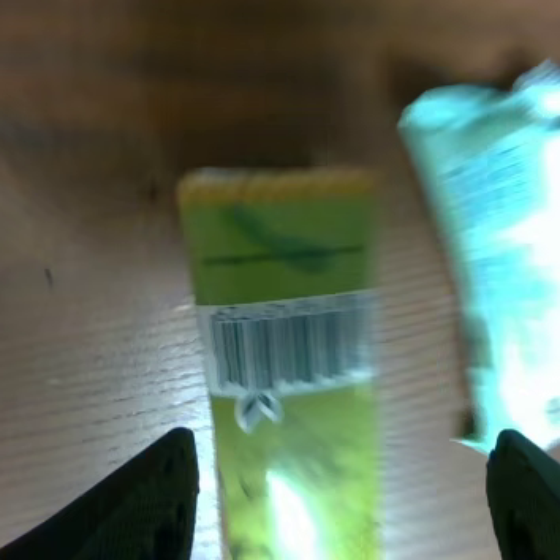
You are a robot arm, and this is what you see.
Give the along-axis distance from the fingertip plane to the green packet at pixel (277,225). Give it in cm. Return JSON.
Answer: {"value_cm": 2.2}
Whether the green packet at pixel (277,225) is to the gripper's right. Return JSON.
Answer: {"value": false}
